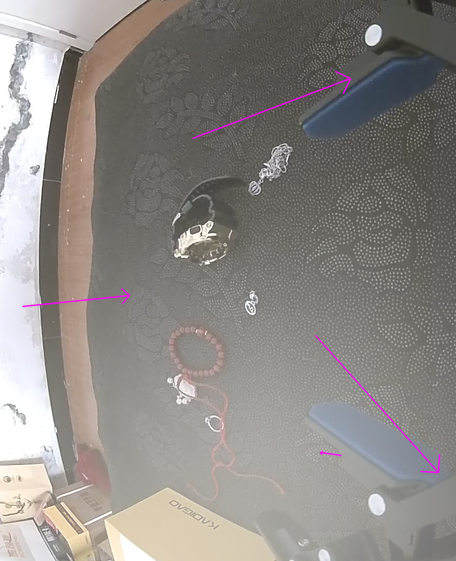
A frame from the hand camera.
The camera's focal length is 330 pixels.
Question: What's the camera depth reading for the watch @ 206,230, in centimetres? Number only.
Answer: 26.4

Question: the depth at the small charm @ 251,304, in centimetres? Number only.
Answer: 28.3

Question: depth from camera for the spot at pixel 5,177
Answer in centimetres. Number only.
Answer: 119.6

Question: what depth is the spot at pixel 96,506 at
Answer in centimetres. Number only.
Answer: 115.0

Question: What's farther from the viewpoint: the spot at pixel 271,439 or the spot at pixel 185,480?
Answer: spot at pixel 185,480

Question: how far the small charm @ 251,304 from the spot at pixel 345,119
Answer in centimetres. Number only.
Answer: 20.5

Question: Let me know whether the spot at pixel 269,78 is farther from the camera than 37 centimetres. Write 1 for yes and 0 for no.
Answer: 0

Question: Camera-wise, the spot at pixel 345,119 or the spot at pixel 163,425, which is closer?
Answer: spot at pixel 345,119

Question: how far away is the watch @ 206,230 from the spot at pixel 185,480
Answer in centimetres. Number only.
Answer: 30.6

